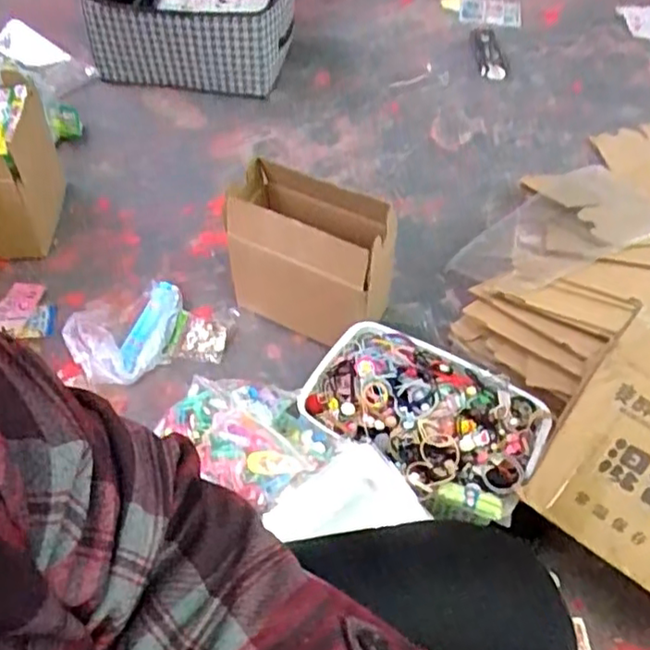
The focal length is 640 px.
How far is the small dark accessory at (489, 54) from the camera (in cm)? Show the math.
Edges: (476, 28), (499, 81)
Physical size ≈ 13.3 cm
Apparent size = √((499 - 476)² + (81 - 28)²) = 58 px
Distance = focal length × physical size / apparent size = 640 × 13.3 / 58 = 146.8 cm
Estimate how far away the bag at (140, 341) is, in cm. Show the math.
Edges: (65, 345), (182, 300)
Physical size ≈ 19.2 cm
Apparent size = √((182 - 65)² + (345 - 300)²) = 125 px
Distance = focal length × physical size / apparent size = 640 × 19.2 / 125 = 98.3 cm
